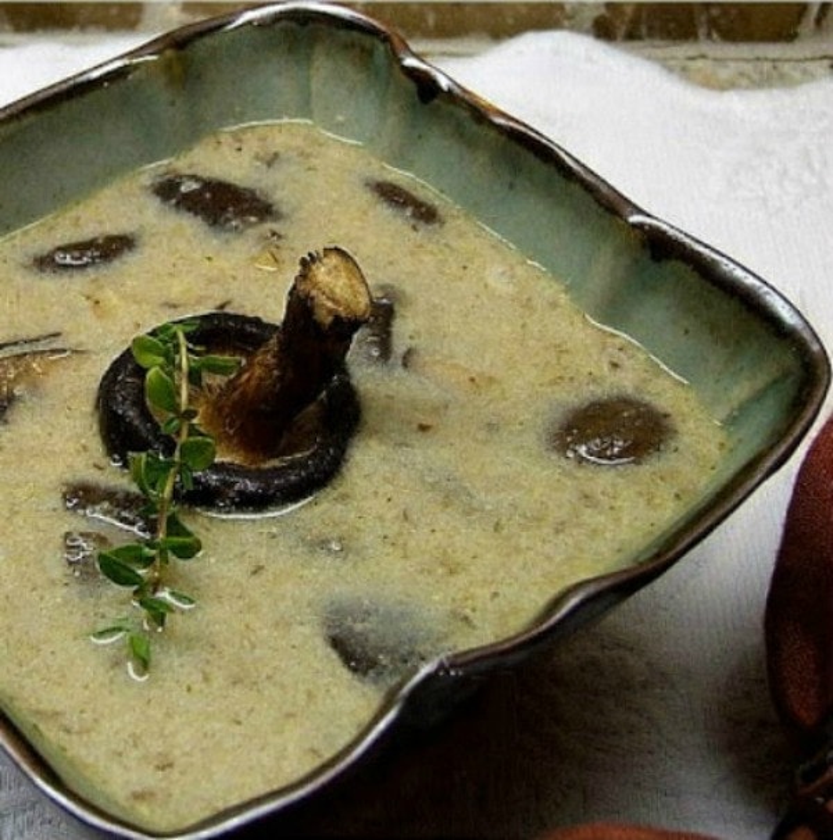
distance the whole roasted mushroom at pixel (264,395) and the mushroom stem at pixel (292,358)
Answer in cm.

1 cm.

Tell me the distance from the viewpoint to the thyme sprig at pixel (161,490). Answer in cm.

47 cm.

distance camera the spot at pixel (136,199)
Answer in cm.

55 cm.

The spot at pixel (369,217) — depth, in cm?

55 cm.

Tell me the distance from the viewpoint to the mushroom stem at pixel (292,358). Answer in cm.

48 cm.

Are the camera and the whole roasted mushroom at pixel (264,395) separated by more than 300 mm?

Yep.

